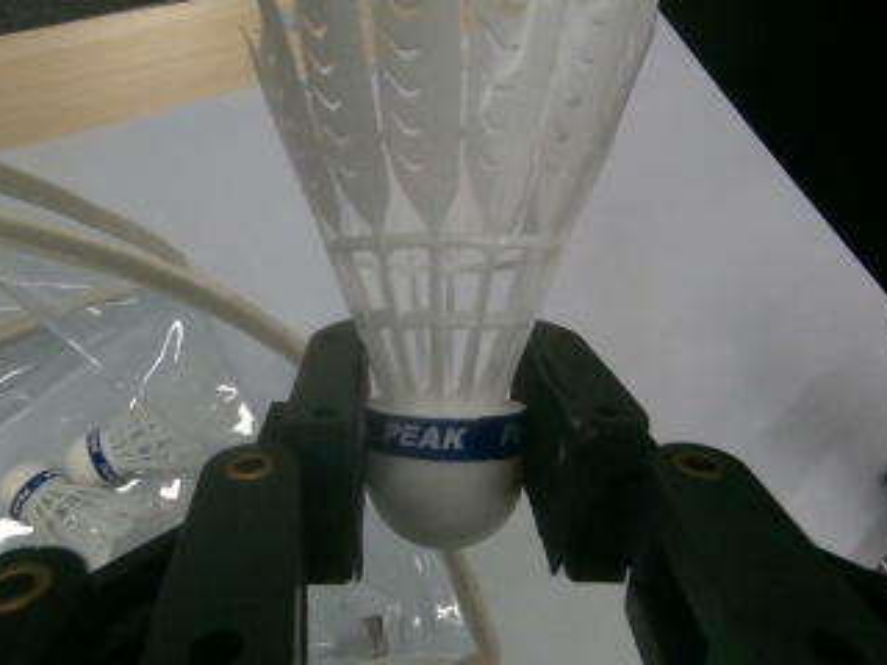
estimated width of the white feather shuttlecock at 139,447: 3 cm.
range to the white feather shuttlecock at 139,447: 28 cm.
